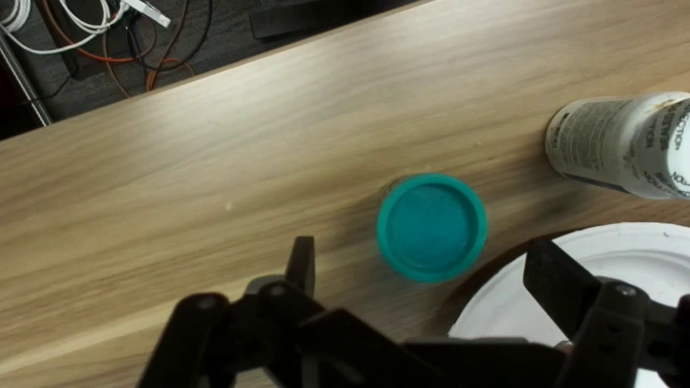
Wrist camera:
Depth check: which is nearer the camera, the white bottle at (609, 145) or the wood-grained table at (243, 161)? white bottle
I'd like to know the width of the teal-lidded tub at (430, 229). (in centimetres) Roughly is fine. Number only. 5
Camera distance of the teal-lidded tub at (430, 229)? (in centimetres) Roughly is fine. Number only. 18
